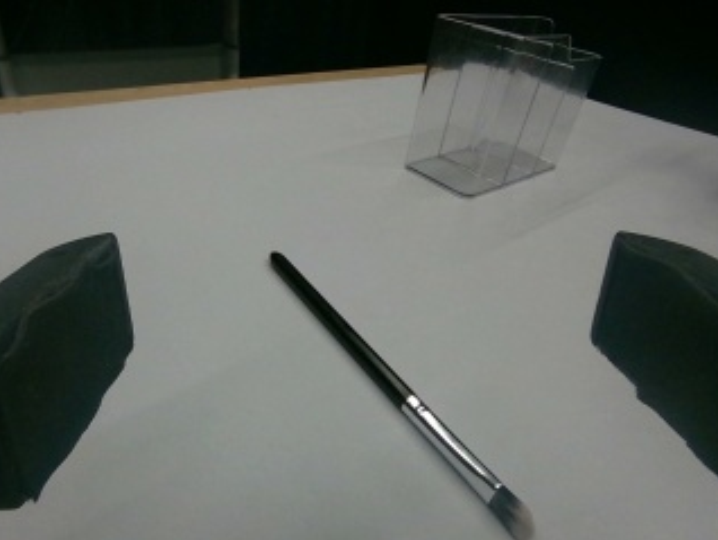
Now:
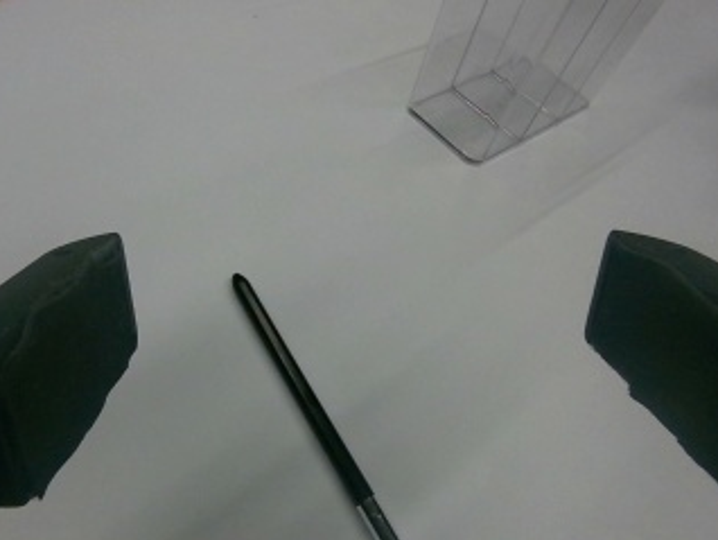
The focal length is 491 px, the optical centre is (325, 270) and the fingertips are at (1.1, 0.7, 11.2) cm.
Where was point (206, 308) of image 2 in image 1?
[248, 276]
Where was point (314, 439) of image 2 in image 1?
[353, 361]
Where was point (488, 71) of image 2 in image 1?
[467, 147]
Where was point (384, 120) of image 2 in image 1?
[386, 174]
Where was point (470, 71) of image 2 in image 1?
[452, 147]
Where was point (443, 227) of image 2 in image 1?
[448, 233]
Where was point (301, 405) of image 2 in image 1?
[340, 338]
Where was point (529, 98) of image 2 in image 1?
[501, 160]
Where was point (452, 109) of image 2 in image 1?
[442, 167]
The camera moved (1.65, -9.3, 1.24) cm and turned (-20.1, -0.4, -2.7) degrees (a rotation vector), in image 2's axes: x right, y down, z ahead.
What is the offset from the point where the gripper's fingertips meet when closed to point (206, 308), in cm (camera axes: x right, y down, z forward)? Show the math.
Match in image 1: (248, 276)
Lens distortion: small
Without the rotation = (248, 276) rotated by (20.1, 0.4, 2.7) degrees = (251, 93)
Disparity in y = 93 − 308 = -215 px
Pixels from centre = 93 − 270 = -177 px
Depth = (focal length × move down − pixels from centre × move ahead) / disparity = (491 × (-9.3) − (-177) × 1.24) / (-215) = (-4566.3 − (-219.48)) / (-215) = -4346.82 / (-215) = 20.2 cm
Right of the camera = (x − centre x) × depth / focal length = (206 − 325) × 20.2 / 491 = -4.9 cm
Down from the camera = (y − centre y) × depth / focal length = (308 − 270) × 20.2 / 491 = 1.6 cm
From the fingertips = (right, down, depth) − fingertips = (-4.9, 1.6, 20.2) − (1.1, 0.7, 11.2) = (-6.0, 0.9, 9.0) cm
If I closed now, would that point be between the fingertips? no
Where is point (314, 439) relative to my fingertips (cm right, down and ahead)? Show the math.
Match in image 1: (353, 361)
Lens distortion: small
Without the rotation = (353, 361) rotated by (20.1, 0.4, 2.7) degrees = (356, 188)
Disparity in y = 188 − 439 = -251 px
Pixels from centre = 188 − 270 = -82 px
Depth = (focal length × move down − pixels from centre × move ahead) / disparity = (491 × (-9.3) − (-82) × 1.24) / (-251) = (-4566.3 − (-101.68)) / (-251) = -4464.62 / (-251) = 17.8 cm
Right of the camera = (x − centre x) × depth / focal length = (314 − 325) × 17.8 / 491 = -0.4 cm
Down from the camera = (y − centre y) × depth / focal length = (439 − 270) × 17.8 / 491 = 6.1 cm
From the fingertips = (right, down, depth) − fingertips = (-0.4, 6.1, 17.8) − (1.1, 0.7, 11.2) = (-1.5, 5.4, 6.6) cm
If I closed now, would that point be between the fingertips? no
